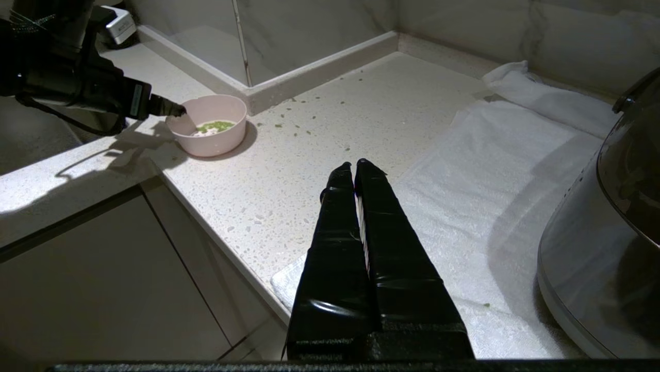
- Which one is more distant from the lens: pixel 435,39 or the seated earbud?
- No seated earbud in view
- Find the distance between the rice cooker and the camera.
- 228 millimeters
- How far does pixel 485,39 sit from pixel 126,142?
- 666 millimeters
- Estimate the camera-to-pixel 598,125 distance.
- 486 millimeters
